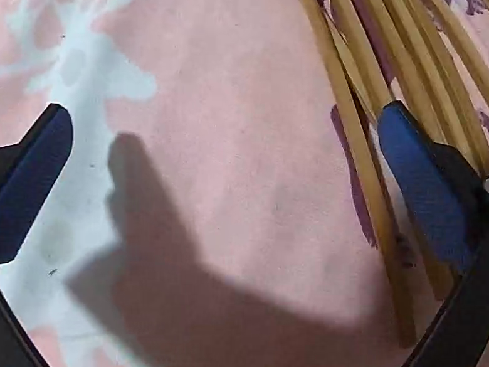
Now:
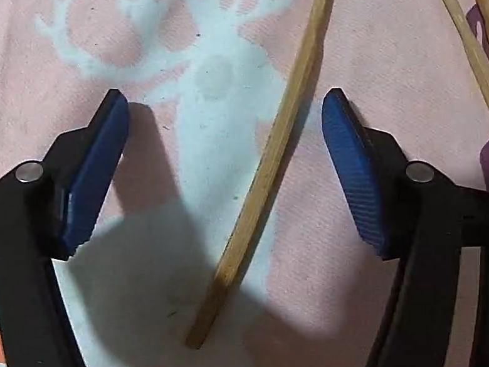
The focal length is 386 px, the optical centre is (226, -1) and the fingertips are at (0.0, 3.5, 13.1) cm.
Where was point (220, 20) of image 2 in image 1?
[79, 20]
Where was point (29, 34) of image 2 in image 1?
out of view
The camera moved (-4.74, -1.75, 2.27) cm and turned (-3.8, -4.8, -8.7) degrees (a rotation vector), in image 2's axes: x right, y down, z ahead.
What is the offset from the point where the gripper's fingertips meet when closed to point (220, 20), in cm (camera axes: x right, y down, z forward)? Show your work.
Match in image 1: (79, 20)
Lens distortion: too large to triangulate
Depth ≈ 14.0 cm
Right of the camera = (x − centre x) × depth ÷ focal length = (220 − 226) × 14.0 ÷ 386 = -0.2 cm
Down from the camera = (y − centre y) × depth ÷ focal length = (20 − (-1)) × 14.0 ÷ 386 = 0.8 cm
Offset = (right, down, depth) − fingertips = (-0.2, 0.8, 14.0) − (0.0, 3.5, 13.1) = (-0.2, -2.7, 0.9) cm
Between the fingers? no
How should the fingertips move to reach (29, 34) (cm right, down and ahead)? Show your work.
Match in image 1: out of view, so can't triangulate
Depth ≈ 13.9 cm
Right of the camera ≈ -7.8 cm
Down from the camera ≈ 1.4 cm
Offset = (right, down, depth) − fingertips = (-7.8, 1.4, 13.9) − (0.0, 3.5, 13.1) = (-7.8, -2.1, 0.8) cm
Between the fingers? no
